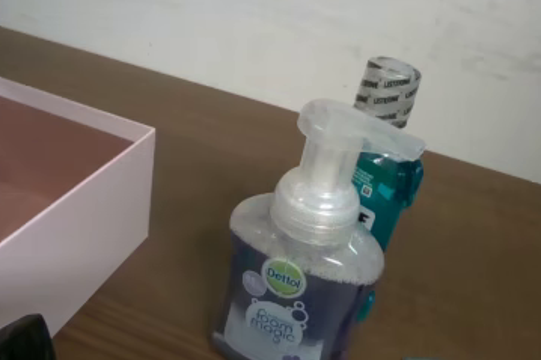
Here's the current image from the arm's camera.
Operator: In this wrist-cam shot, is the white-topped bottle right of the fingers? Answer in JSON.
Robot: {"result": true}
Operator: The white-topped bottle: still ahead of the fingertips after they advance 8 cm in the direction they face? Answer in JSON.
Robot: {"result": true}
